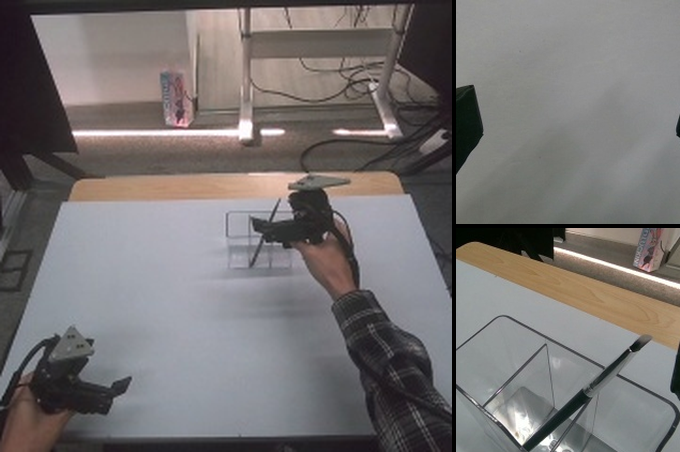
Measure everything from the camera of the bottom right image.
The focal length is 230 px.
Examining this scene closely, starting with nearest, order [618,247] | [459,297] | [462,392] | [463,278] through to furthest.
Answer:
[462,392] < [459,297] < [463,278] < [618,247]

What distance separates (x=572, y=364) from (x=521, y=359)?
0.053 meters

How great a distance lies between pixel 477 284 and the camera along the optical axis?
374 millimetres

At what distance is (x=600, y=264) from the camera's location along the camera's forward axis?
1612 mm

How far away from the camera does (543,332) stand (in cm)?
29.8

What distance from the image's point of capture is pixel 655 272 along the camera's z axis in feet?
5.041

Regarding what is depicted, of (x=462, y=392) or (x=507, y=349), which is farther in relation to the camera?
(x=507, y=349)

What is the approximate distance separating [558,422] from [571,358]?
43 millimetres

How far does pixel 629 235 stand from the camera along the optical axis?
1.604 metres

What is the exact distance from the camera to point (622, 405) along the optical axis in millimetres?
149

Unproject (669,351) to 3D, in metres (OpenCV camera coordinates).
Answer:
(0.111, 0.013, 0.274)

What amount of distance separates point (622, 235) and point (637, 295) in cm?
142.6

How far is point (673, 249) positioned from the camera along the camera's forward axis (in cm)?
159.7

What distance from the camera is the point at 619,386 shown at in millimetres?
137

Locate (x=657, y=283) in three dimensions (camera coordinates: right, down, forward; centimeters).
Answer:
(53.1, -34.1, 146.5)

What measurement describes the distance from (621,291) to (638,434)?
10.35 inches

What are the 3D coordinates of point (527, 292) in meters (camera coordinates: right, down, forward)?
(-0.064, -0.073, 0.356)

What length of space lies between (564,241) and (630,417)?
1902 mm

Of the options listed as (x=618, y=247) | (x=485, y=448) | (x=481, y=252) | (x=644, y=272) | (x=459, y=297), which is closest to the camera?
(x=485, y=448)

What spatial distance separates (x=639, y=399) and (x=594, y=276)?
1.464 meters

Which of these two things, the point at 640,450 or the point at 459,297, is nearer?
the point at 640,450

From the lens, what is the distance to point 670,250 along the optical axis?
154.0 cm

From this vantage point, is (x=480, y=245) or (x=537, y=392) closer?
(x=537, y=392)
